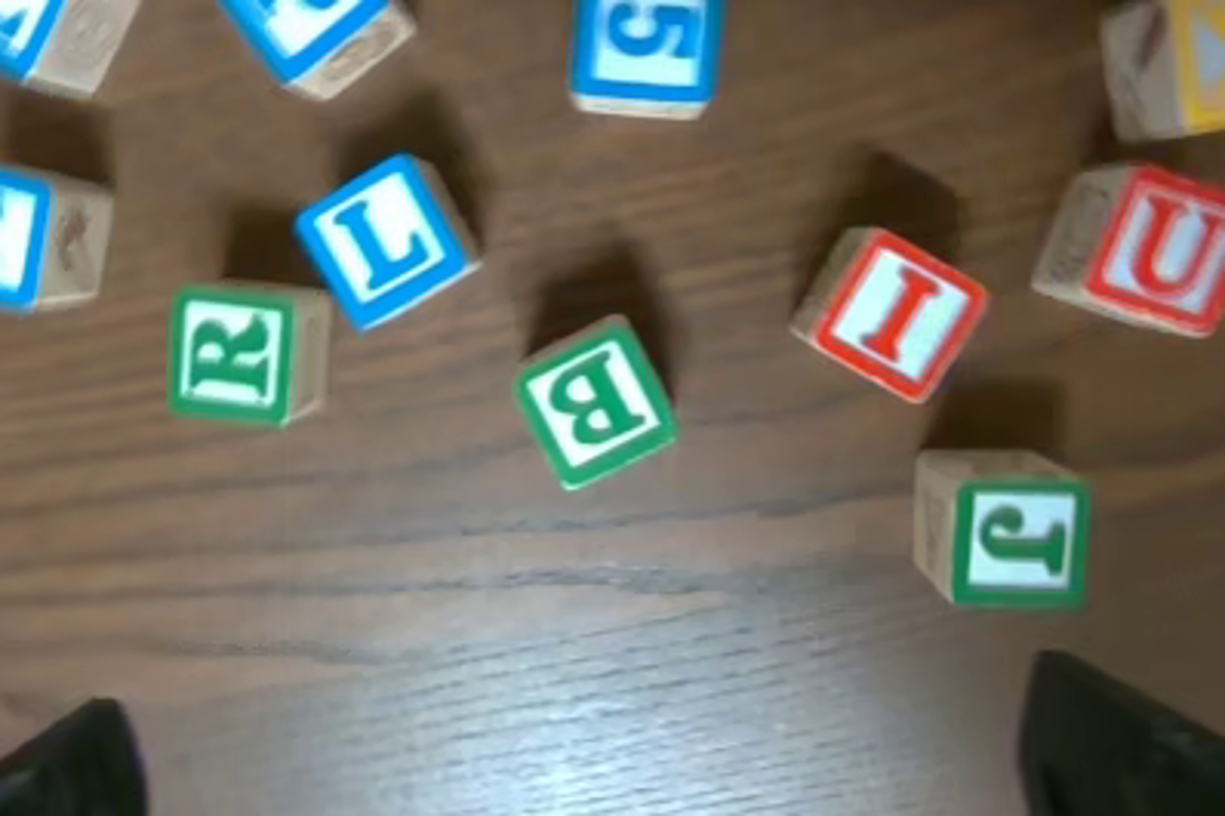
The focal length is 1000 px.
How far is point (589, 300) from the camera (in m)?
0.256
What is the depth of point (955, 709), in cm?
26.7
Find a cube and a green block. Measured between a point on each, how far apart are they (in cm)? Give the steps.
Cube: pixel (1214, 50), depth ~ 20.8 cm
Green block: pixel (592, 386), depth ~ 22.9 cm
Offset in the image plane ~ 14.8 cm
Depth offset = 22.9 - 20.8 = 2.1 cm
Straight-line distance = sqrt(offset in the image plane**2 + depth offset**2) = sqrt(14.8**2 + 2.1**2) = 14.9 cm
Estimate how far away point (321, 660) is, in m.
0.277
